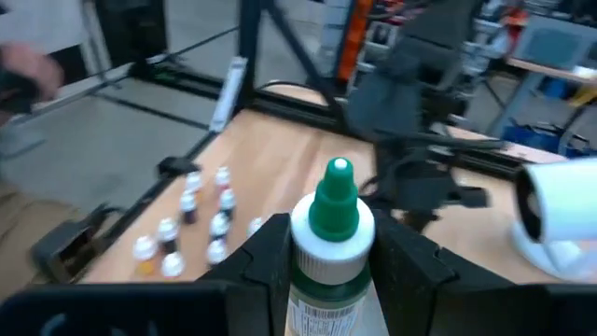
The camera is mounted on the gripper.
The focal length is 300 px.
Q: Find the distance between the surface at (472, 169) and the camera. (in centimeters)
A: Roughly 59.2cm
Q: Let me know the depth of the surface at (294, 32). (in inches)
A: Roughly 21.2in
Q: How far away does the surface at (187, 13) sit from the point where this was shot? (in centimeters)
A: Roughly 350.0cm
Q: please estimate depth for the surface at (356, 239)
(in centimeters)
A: Roughly 8.7cm
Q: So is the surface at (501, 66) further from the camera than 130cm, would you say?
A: Yep
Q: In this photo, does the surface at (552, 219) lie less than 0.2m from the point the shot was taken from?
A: Nope
